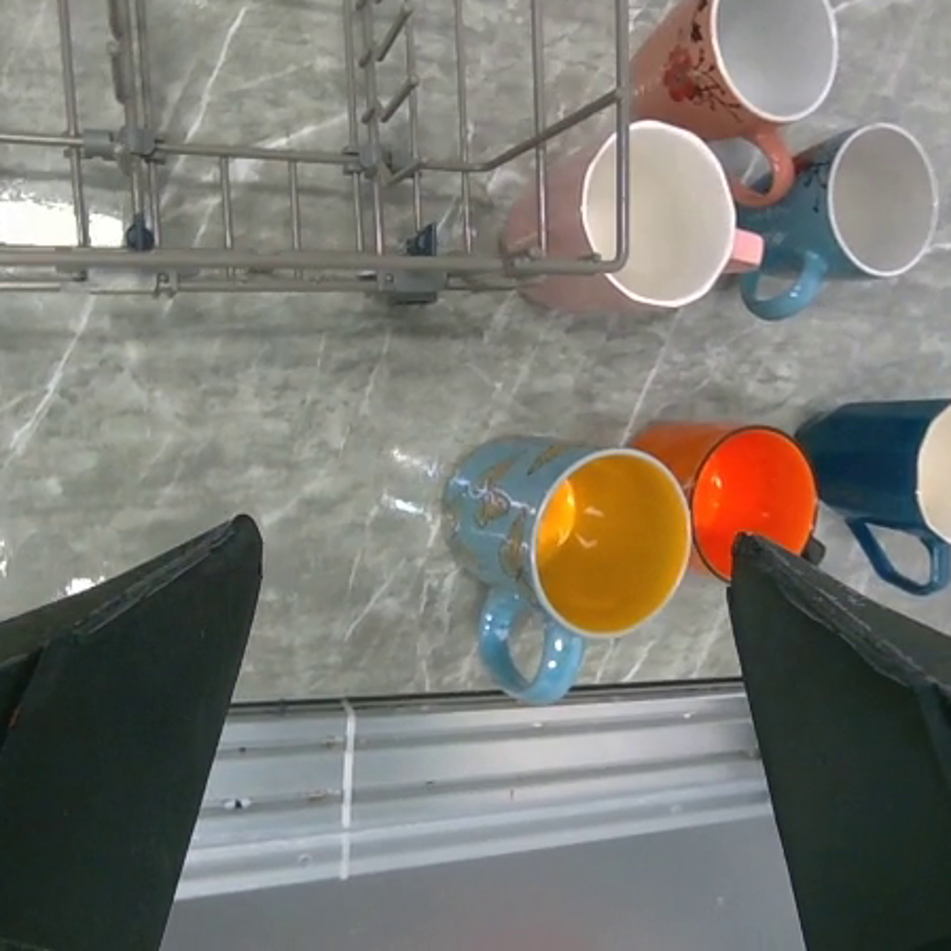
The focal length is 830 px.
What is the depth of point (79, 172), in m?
0.364
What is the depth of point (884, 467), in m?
0.479
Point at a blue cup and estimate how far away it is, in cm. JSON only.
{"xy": [918, 469], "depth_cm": 45.7}
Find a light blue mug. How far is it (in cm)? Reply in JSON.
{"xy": [575, 528], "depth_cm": 44.0}
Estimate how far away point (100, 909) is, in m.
0.096
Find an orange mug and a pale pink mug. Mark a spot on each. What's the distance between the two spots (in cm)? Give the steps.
Orange mug: pixel (714, 77), depth ≈ 39.5 cm
Pale pink mug: pixel (687, 240), depth ≈ 39.5 cm
Gap across the image ≈ 8.0 cm
Depth gap = 39.5 - 39.5 = 0.0 cm
Total distance = √(gap across the image² + depth gap²) = √(8.0² + 0.0²) = 8.0 cm
